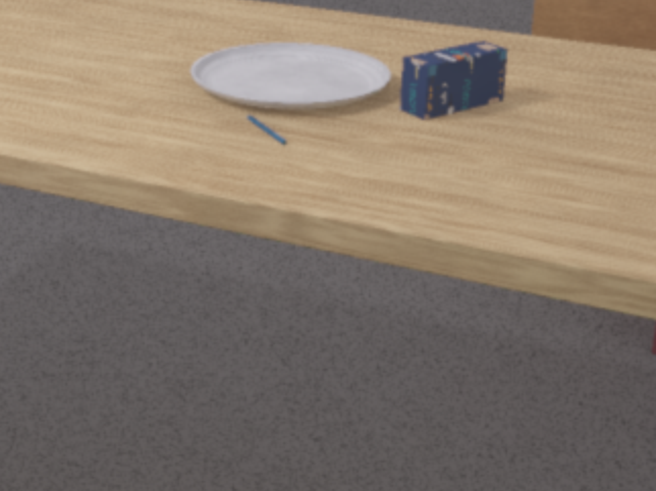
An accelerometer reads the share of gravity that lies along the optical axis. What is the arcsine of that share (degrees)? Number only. 26
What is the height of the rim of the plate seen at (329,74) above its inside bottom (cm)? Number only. 1.2
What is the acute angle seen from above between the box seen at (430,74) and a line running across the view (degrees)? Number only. 38
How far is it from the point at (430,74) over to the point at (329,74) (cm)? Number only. 15.5
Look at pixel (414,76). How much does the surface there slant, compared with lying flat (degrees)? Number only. 90
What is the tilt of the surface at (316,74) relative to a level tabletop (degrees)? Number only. 0
